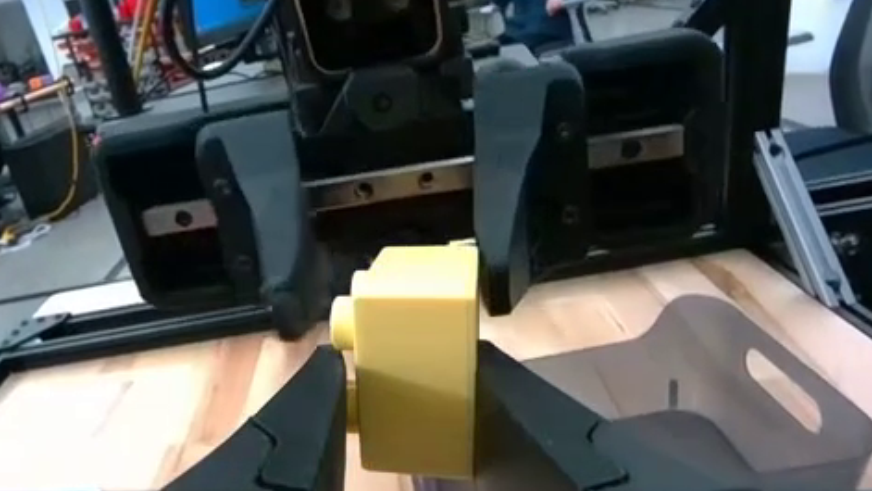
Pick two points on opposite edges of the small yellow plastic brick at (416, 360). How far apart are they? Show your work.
True span: about 1.9 cm
Edge pixels: (353, 359), (475, 361)
Span in the image = sqrt((475 - 353)^2 + (361 - 359)^2) = 122 px
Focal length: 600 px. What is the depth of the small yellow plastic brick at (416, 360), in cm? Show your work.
Depth = focal length * true span / span in the image = 600 * 1.9 / 122 = 9.3 cm
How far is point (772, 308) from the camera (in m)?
0.453
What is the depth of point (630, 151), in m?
0.171
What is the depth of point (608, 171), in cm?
18.5
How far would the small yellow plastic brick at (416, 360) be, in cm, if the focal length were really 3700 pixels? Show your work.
Depth = focal length * true span / span in the image = 3700 * 1.9 / 122 = 57.6 cm
